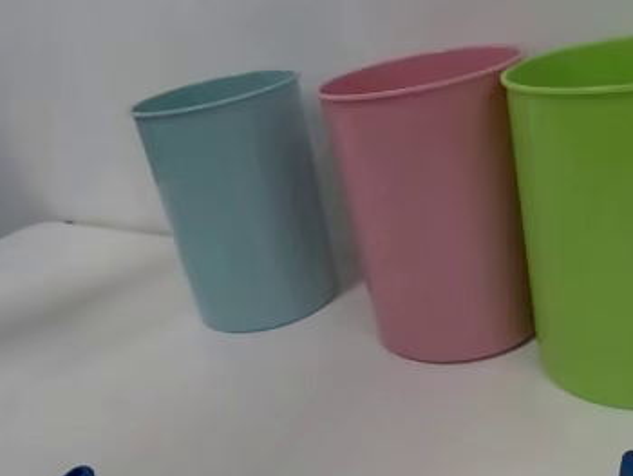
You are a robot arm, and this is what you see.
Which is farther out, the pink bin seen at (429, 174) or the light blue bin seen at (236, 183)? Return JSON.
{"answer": "light blue bin"}
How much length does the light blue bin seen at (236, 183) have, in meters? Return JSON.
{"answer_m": 0.256}
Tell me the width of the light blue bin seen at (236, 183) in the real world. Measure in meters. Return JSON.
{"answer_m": 0.139}
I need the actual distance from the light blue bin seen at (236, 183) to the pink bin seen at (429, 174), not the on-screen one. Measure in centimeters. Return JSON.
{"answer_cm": 19.4}
